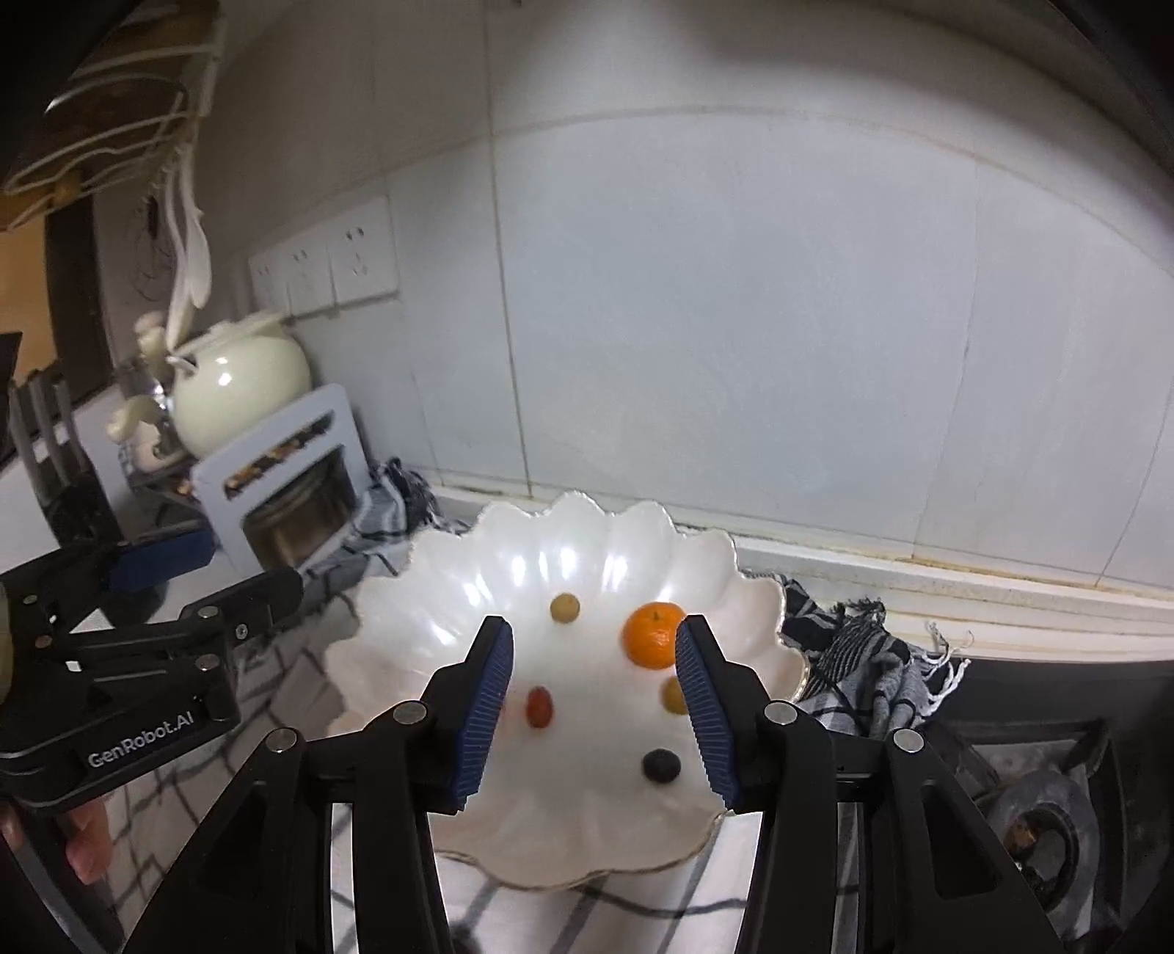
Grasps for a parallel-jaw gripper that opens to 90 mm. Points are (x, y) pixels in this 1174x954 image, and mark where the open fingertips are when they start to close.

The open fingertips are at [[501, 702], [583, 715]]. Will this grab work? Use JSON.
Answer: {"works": true}

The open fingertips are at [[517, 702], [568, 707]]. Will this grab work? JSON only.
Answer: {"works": true}

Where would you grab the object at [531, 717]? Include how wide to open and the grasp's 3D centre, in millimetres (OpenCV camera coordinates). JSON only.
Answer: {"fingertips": [[512, 707], [570, 713]], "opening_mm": 38, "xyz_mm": [-34, 132, 267]}

